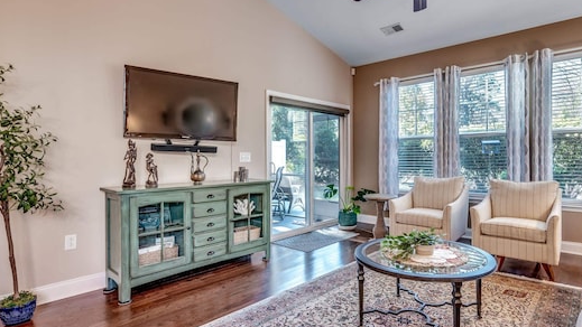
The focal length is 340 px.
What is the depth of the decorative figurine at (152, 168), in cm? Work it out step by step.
Endpoints: (152, 152), (152, 188)
Real size ≈ 32.8 cm
Size in pixels = 188 − 152 = 36 px
Depth = focal length × real size ÷ size in pixels = 340 × 32.8 ÷ 36 = 309.8 cm
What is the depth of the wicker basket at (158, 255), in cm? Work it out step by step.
Endpoints: (138, 257), (178, 252)
Real size ≈ 35.0 cm
Size in pixels = √((178 − 138)² + (257 − 252)²) = 40 px
Depth = focal length × real size ÷ size in pixels = 340 × 35.0 ÷ 40 = 297.5 cm
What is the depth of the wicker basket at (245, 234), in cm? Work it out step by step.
Endpoints: (233, 236), (261, 232)
Real size ≈ 30.2 cm
Size in pixels = √((261 − 233)² + (236 − 232)²) = 28 px
Depth = focal length × real size ÷ size in pixels = 340 × 30.2 ÷ 28 = 366.7 cm
